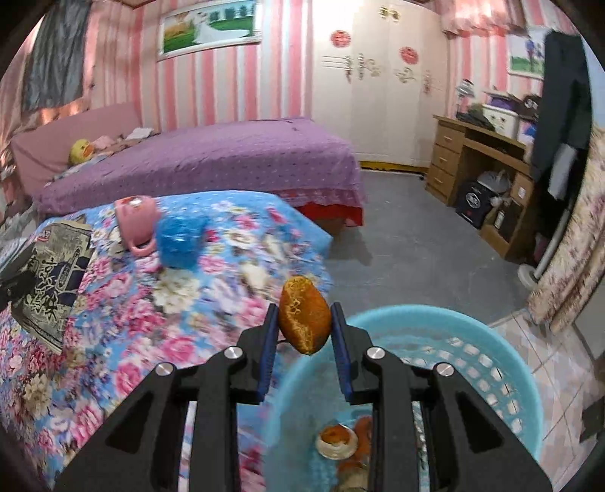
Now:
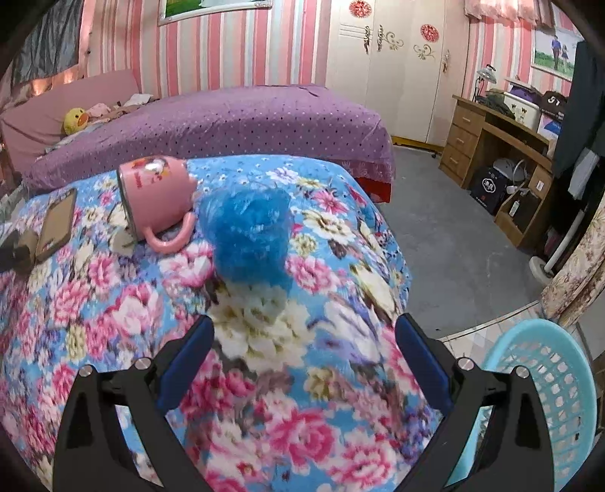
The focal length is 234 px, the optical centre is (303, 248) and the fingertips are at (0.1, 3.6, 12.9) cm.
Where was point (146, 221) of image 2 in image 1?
[130, 237]
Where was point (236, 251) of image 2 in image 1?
[167, 249]
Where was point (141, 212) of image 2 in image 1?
[127, 231]
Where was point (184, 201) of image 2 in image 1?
[153, 225]
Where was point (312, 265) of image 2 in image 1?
[215, 260]
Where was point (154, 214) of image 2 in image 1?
[135, 233]
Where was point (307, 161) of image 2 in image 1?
[246, 194]
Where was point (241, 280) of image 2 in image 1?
[173, 267]
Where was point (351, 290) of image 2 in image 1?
[233, 274]
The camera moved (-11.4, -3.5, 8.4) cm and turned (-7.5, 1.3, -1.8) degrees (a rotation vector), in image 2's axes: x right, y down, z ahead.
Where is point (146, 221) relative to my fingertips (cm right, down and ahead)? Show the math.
Same point in image 1: (130, 237)
Lens distortion: too large to triangulate
Depth by eye ~ 16.5 cm
Right of the camera ~ -13.4 cm
Down from the camera ~ -2.3 cm
Offset = (right, down, depth) - fingertips = (-13.4, -2.3, 16.5) - (0.1, 3.6, 12.9) = (-13.5, -5.9, 3.6) cm
If I closed now, would that point be between the fingertips? no
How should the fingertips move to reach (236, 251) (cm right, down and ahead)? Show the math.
Same point in image 1: (167, 249)
Lens distortion: too large to triangulate
Depth by eye ~ 13.5 cm
Right of the camera = (x - centre x) * depth / focal length = (236 - 303) * 13.5 / 234 = -3.9 cm
Down from the camera = (y - centre y) * depth / focal length = (251 - 248) * 13.5 / 234 = 0.2 cm
Offset = (right, down, depth) - fingertips = (-3.9, 0.2, 13.5) - (0.1, 3.6, 12.9) = (-4.0, -3.4, 0.6) cm
If I closed now, would that point be between the fingertips? no
